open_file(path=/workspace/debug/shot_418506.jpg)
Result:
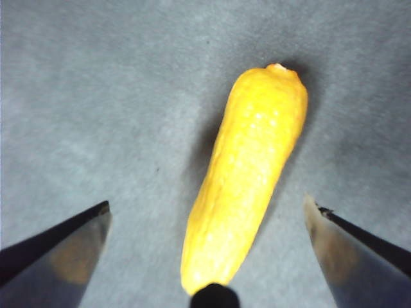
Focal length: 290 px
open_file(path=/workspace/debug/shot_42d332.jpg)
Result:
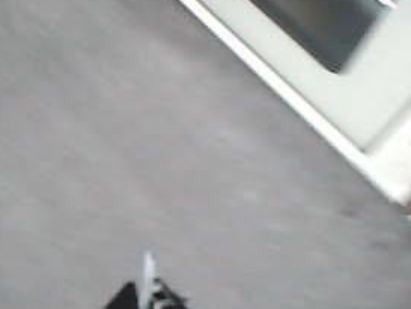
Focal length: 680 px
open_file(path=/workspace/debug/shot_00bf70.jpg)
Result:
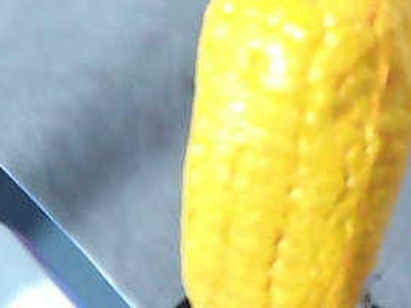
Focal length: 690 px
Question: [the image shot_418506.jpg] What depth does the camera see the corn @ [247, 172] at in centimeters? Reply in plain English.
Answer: It's 13 cm away.

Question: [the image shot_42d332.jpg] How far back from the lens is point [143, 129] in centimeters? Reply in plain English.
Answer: Approximately 39 cm.

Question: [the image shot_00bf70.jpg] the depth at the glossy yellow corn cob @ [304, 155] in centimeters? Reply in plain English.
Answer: About 10 cm.

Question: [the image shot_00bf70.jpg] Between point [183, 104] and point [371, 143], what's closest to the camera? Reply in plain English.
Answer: Point [371, 143] is the nearer one.

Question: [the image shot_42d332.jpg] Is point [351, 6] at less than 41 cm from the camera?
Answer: Yes

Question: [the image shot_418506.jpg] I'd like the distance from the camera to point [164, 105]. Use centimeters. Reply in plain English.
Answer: Close to 18 cm.

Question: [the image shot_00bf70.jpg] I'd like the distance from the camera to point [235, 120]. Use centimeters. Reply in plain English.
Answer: 11 cm.

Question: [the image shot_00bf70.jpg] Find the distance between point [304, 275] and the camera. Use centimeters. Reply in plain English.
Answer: It's roughly 11 cm from the lens.

